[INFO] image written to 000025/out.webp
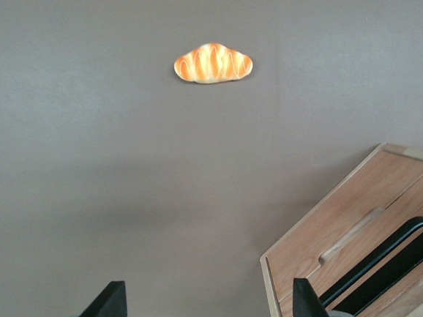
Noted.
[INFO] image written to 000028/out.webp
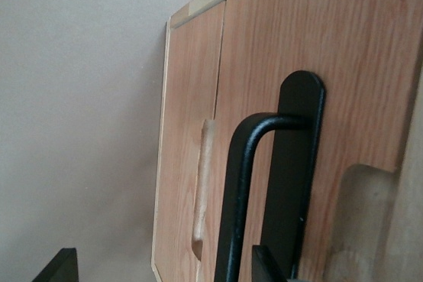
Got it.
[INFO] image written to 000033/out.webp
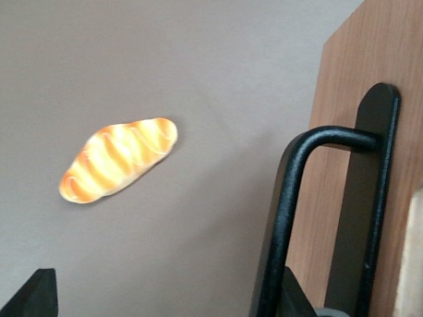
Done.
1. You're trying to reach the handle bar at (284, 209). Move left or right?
right
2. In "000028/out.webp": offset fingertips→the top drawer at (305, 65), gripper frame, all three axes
right by 7.0 cm, up by 9.2 cm and back by 0.8 cm
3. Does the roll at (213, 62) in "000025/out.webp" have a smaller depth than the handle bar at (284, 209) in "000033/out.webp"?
no
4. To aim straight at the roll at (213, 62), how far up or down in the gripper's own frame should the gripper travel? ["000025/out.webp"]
up by 19.4 cm
